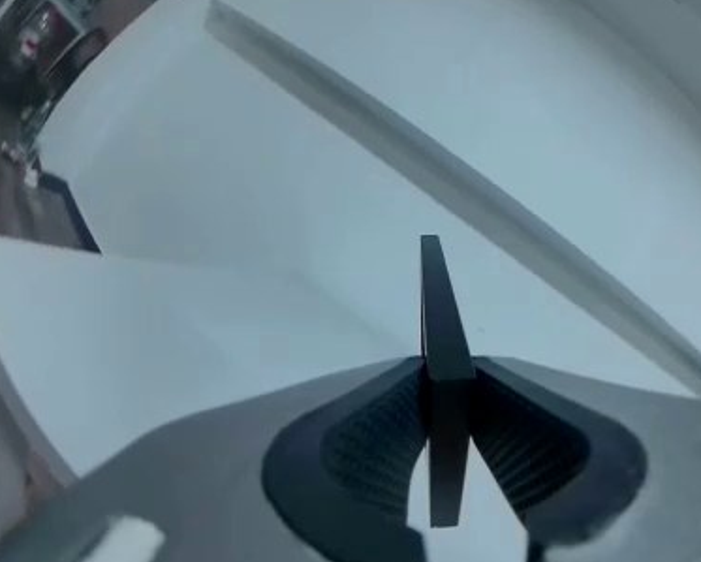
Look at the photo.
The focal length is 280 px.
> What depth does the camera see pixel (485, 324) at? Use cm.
It's 102.5 cm away.
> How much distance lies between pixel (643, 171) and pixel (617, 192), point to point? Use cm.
23.7 cm or so.
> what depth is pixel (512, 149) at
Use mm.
About 878 mm from the camera.
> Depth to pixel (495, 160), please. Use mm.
About 888 mm.
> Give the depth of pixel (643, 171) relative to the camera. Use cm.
Roughly 76.8 cm.
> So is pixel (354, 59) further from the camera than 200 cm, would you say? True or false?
false
